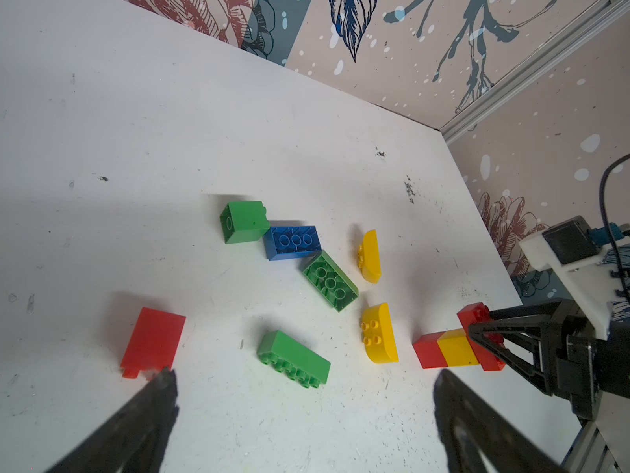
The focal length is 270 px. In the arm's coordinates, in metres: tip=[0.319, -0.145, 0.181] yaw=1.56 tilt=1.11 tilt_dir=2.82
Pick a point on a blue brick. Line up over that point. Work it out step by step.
Blue brick: pixel (290, 242)
Spot straight below the gripper: (195, 396)
Gap right in the picture: about 0.070 m
Gap up in the picture: about 0.144 m
Picture right, in the arm's axes = (cos(yaw), sin(yaw)) = (cos(1.56), sin(1.56)) = (0.011, 1.000)
Picture up, in the arm's axes = (-sin(yaw), cos(yaw)) = (-1.000, 0.011)
Move = gap right * picture right + gap up * picture up = 0.070 * (0.011, 1.000) + 0.144 * (-1.000, 0.011) = (-0.143, 0.072) m
New position = tip + move = (0.319, -0.145) + (-0.143, 0.072) = (0.176, -0.073) m
Distance to move = sqrt((-0.143)^2 + 0.072^2) = 0.160 m
Lined up before the move (within 0.02 m)? 0.160 >= 0.02, so no
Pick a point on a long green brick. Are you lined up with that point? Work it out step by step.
Long green brick: pixel (282, 352)
Spot straight below the gripper: (195, 396)
Gap right in the picture: about 0.061 m
Gap up in the picture: about 0.032 m
Picture right, in the arm's axes = (cos(yaw), sin(yaw)) = (cos(1.56), sin(1.56)) = (0.011, 1.000)
Picture up, in the arm's axes = (-sin(yaw), cos(yaw)) = (-1.000, 0.011)
Move = gap right * picture right + gap up * picture up = 0.061 * (0.011, 1.000) + 0.032 * (-1.000, 0.011) = (-0.031, 0.061) m
New position = tip + move = (0.319, -0.145) + (-0.031, 0.061) = (0.288, -0.084) m
Distance to move = sqrt((-0.031)^2 + 0.061^2) = 0.068 m
Lined up (within 0.02 m)? 0.068 >= 0.02, so no
